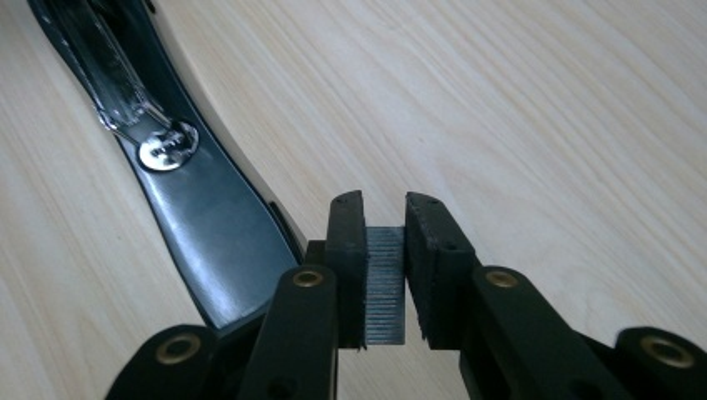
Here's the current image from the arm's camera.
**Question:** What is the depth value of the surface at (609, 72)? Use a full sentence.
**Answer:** From where the picture was taken, the surface at (609, 72) is about 18.7 centimetres away.

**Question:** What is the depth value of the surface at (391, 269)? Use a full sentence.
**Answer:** From where the picture was taken, the surface at (391, 269) is about 9.0 centimetres away.

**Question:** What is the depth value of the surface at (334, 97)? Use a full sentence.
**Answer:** From where the picture was taken, the surface at (334, 97) is about 18.6 centimetres away.

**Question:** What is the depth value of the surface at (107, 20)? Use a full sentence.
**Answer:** From where the picture was taken, the surface at (107, 20) is about 16.4 centimetres away.

